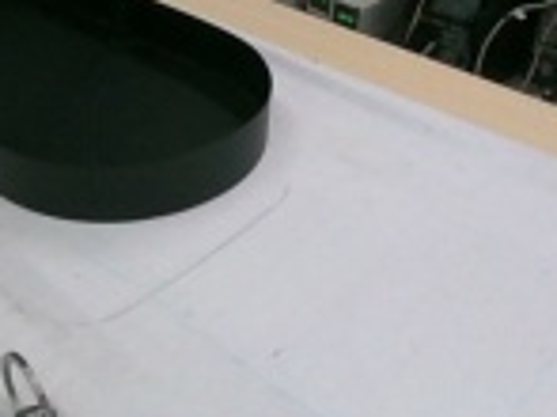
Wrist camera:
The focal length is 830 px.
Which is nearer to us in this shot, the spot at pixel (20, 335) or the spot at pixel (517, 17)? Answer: spot at pixel (20, 335)
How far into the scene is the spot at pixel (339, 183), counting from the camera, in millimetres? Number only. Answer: 391
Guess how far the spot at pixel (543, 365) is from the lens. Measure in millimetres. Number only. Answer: 311
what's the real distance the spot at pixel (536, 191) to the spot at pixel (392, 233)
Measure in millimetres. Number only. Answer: 78
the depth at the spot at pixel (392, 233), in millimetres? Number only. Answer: 364
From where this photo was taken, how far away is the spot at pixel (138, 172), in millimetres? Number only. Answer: 344
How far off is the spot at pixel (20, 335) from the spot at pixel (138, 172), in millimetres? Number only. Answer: 83
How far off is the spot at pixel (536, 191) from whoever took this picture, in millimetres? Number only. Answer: 395
